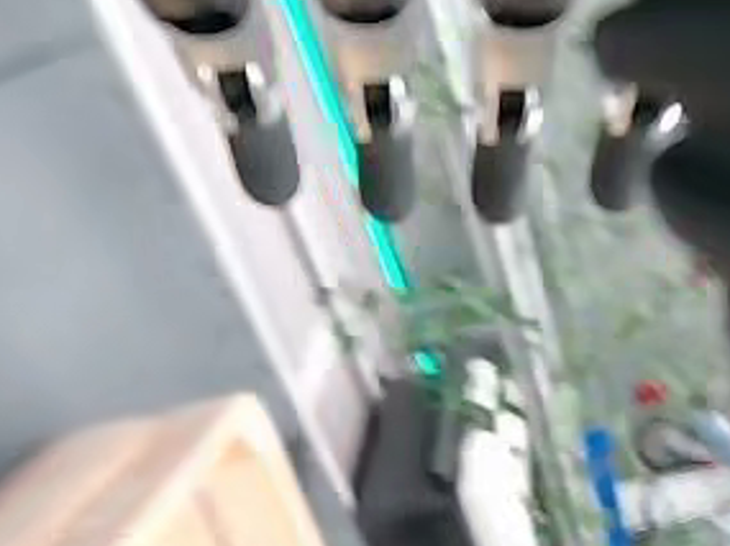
nearer the camera? the surface at [55, 21] or the surface at [211, 424]
(a) the surface at [211, 424] (b) the surface at [55, 21]
a
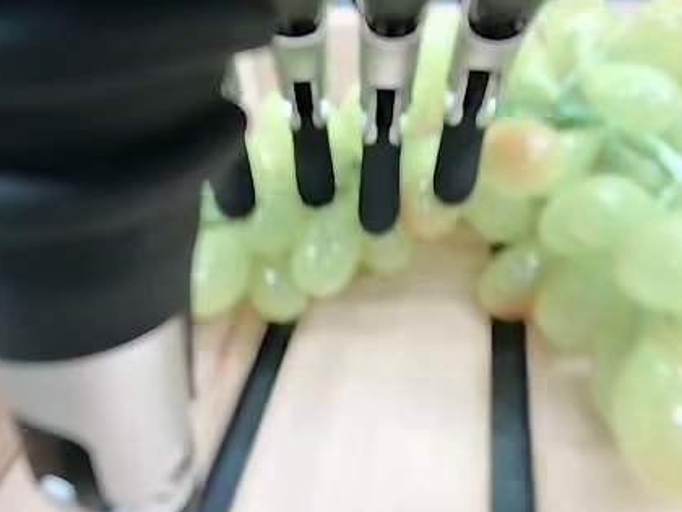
nearer the camera? the surface at [320, 140] or the surface at [155, 504]
(a) the surface at [320, 140] (b) the surface at [155, 504]
b
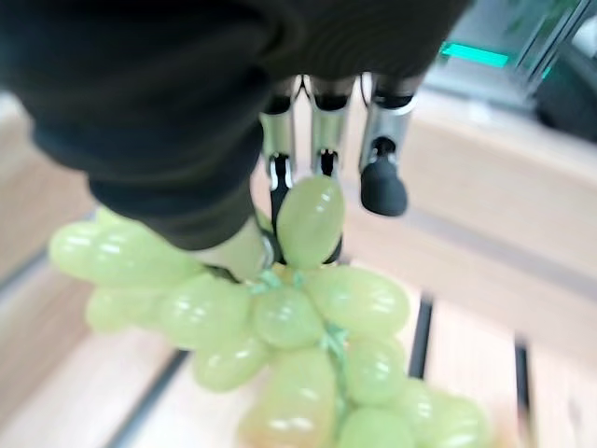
nearer the camera? the surface at [244, 379] or the surface at [188, 206]
(a) the surface at [244, 379] (b) the surface at [188, 206]
b
